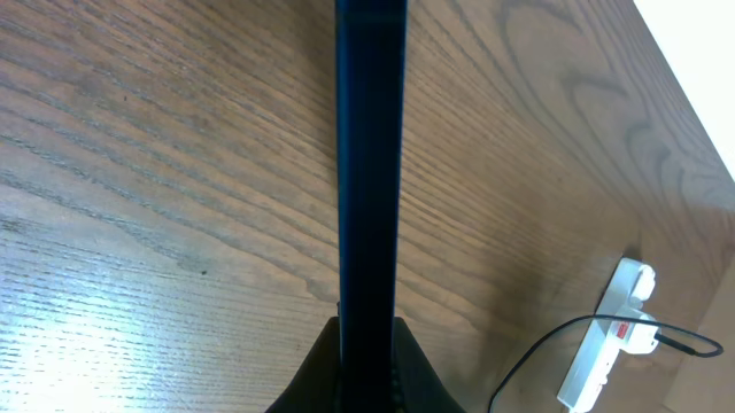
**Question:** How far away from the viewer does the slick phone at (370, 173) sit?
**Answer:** It's about 5.8 centimeters away.

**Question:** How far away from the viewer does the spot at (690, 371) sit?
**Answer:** It's about 72.3 centimeters away.

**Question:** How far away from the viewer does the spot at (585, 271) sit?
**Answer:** It's about 44.0 centimeters away.

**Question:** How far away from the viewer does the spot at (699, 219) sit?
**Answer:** It's about 58.8 centimeters away.

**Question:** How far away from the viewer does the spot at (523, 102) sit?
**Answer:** It's about 31.1 centimeters away.

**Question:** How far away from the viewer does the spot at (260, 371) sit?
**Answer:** It's about 24.7 centimeters away.

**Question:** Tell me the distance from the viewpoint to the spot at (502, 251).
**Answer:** The camera is 34.8 centimeters from the spot at (502, 251).

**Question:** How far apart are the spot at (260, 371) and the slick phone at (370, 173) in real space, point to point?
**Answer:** The distance is about 23.3 centimeters.

